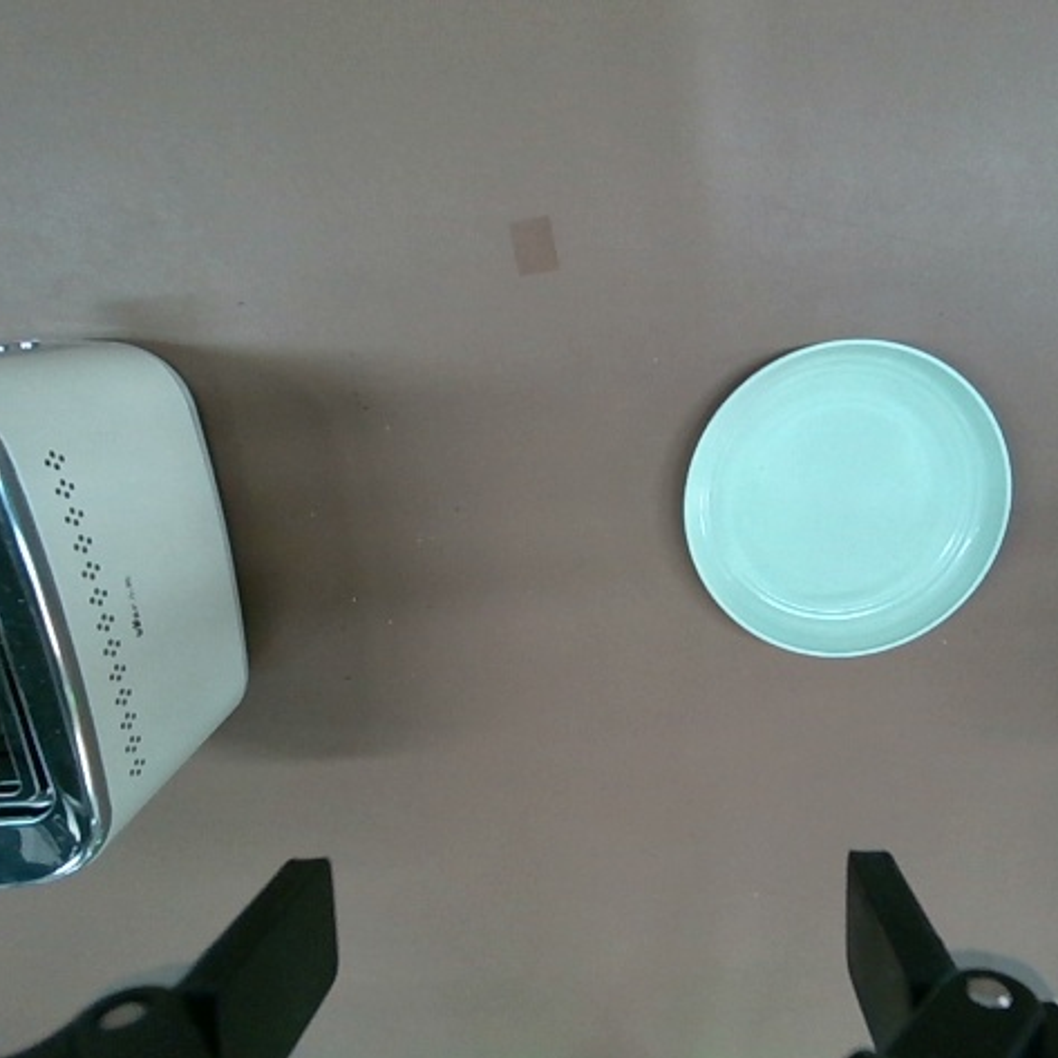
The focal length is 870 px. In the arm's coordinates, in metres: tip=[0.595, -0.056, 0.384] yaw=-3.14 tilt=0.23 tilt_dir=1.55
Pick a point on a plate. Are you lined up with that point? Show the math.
Plate: pixel (851, 479)
Spot straight below the gripper: (635, 449)
Offset right in the picture: about 0.133 m
Offset up in the picture: about -0.020 m
Picture right, in the arm's axes = (cos(yaw), sin(yaw)) = (cos(-3.14), sin(-3.14)) = (-1.000, -0.002)
Picture up, in the arm's axes = (-sin(yaw), cos(yaw)) = (0.002, -1.000)
Move = offset right * picture right + offset up * picture up = 0.133 * (-1.000, -0.002) + (-0.020) * (0.002, -1.000) = (-0.133, 0.020) m
Target = tip + move = (0.595, -0.056) + (-0.133, 0.020) = (0.462, -0.036) m
Length of the move = sqrt((-0.133)^2 + 0.020^2) = 0.134 m
Lined up (within 0.02 m)? 0.134 >= 0.02, so no
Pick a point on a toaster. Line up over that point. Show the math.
Toaster: pixel (86, 613)
Spot straight below the gripper: (635, 449)
Offset right in the picture: about -0.252 m
Offset up in the picture: about -0.038 m
Picture right, in the arm's axes = (cos(yaw), sin(yaw)) = (cos(-3.14), sin(-3.14)) = (-1.000, -0.002)
Picture up, in the arm's axes = (-sin(yaw), cos(yaw)) = (0.002, -1.000)
Move = offset right * picture right + offset up * picture up = -0.252 * (-1.000, -0.002) + (-0.038) * (0.002, -1.000) = (0.252, 0.039) m
Target = tip + move = (0.595, -0.056) + (0.252, 0.039) = (0.847, -0.017) m
Length of the move = sqrt(0.252^2 + 0.039^2) = 0.255 m
Lined up to begin with (within 0.02 m)? 0.255 >= 0.02, so no
